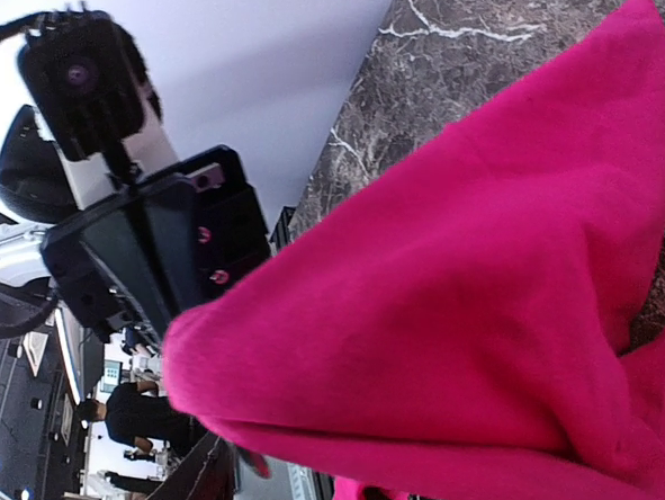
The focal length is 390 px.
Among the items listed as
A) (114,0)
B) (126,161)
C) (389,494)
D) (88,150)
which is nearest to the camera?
(88,150)

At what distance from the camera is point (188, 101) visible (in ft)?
1.65

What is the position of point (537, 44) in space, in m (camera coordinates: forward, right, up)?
(0.214, 0.142, 0.140)

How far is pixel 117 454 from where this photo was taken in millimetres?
2505

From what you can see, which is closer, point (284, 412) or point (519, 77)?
point (284, 412)

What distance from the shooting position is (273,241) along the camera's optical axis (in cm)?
70.7

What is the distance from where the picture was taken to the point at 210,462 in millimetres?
72

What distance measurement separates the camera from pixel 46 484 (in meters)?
2.96

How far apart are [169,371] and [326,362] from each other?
37 millimetres

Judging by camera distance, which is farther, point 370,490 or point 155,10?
point 155,10

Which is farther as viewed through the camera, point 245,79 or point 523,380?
point 245,79

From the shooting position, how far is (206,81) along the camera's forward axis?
1.591 feet

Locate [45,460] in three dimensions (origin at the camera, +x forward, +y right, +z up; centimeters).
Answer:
(313.5, -330.1, -245.2)

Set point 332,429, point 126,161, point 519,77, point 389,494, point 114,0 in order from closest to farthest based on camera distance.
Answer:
point 332,429 → point 126,161 → point 519,77 → point 389,494 → point 114,0

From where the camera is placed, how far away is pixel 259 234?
0.593 ft

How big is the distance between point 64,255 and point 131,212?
3.5 cm

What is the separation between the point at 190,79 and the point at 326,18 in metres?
0.20

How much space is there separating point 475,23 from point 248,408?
33.7 centimetres

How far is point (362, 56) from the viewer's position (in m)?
0.49

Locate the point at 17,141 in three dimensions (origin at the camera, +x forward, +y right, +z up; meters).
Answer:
(0.157, -0.173, 0.060)

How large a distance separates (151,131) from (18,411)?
4.97 meters

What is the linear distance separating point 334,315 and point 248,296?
19 mm

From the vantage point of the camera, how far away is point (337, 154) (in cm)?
50.8
